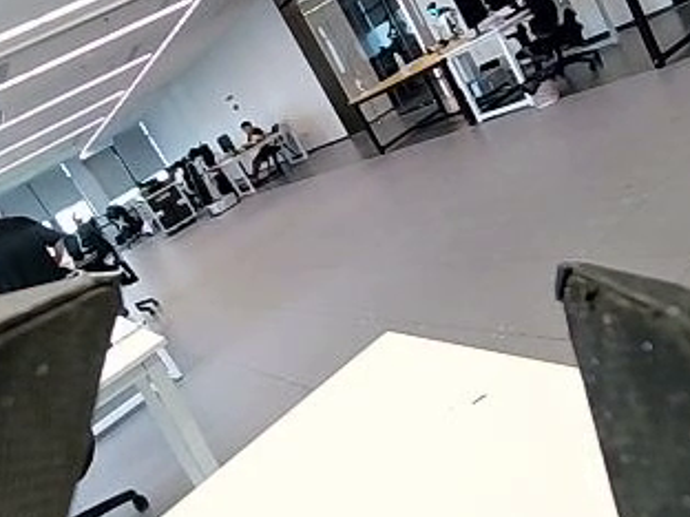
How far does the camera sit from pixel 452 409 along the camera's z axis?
64.1 centimetres

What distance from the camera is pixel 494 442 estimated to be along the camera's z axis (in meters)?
0.568

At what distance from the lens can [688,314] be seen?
0.071m

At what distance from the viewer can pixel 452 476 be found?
1.838 ft

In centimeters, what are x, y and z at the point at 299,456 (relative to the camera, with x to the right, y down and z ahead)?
(-4.8, 21.0, 73.0)

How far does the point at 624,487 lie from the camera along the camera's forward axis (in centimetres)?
8.6

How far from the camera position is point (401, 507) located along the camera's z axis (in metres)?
0.564

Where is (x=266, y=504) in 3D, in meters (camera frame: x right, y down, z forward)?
(-0.077, 0.244, 0.685)

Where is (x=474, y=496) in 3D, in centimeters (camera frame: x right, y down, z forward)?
(10.0, 18.2, 52.5)

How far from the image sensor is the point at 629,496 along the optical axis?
8.5cm

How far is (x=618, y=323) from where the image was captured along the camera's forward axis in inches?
3.23

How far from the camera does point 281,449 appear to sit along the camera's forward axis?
76.4cm
